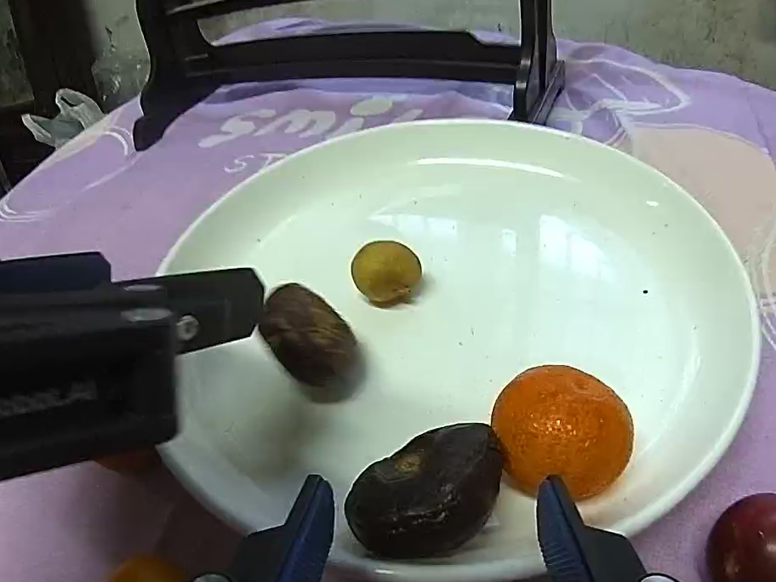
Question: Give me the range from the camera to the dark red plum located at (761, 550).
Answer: 12 cm

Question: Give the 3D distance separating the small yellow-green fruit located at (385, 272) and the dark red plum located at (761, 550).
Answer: 17 cm

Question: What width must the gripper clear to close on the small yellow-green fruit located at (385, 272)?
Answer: 3 cm

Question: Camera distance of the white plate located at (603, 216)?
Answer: 25 cm

